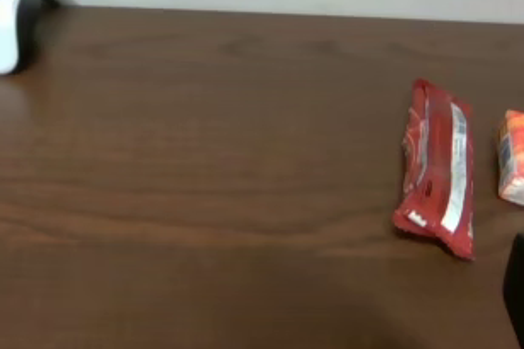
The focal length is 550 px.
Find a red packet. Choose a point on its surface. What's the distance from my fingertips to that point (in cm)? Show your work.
Where the fingertips would meet: pixel (211, 297), depth ≈ 9.5 cm
Red packet: pixel (434, 213), depth ≈ 32.1 cm
Forward = object depth - fingertip depth = 32.1 - 9.5 = 22.6 cm
Right of the fingertips ≈ 13.0 cm
Down from the fingertips ≈ 3.5 cm
Distance = √(forward² + right² + down²) = √(22.6² + 13.0² + 3.5²) = 26.3 cm
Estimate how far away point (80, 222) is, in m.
0.337
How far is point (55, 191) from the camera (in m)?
0.359
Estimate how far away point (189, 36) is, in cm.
56.3
